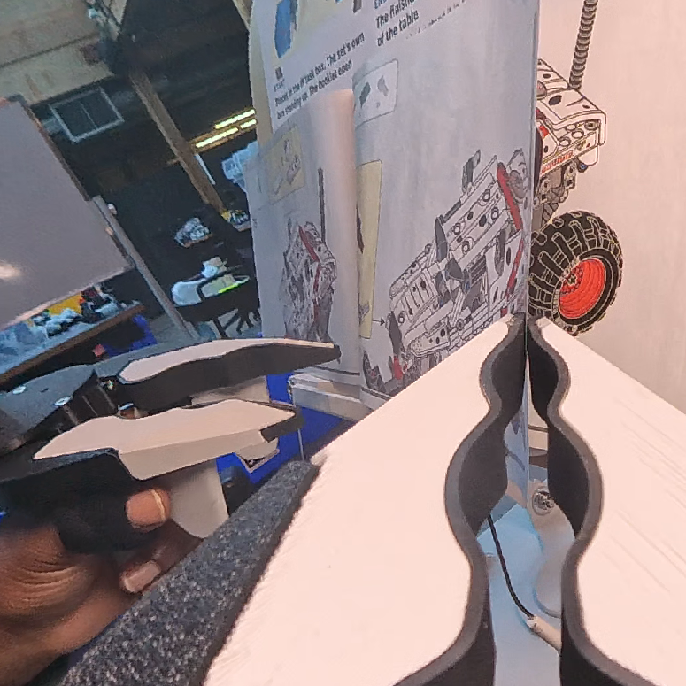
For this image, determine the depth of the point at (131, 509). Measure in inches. 12.1 inches
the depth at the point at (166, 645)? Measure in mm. 76 millimeters
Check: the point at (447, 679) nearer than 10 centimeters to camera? yes
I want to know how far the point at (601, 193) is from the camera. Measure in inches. 7.0 inches
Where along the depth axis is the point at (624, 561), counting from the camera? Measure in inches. 2.9 inches
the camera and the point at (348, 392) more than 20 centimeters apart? yes
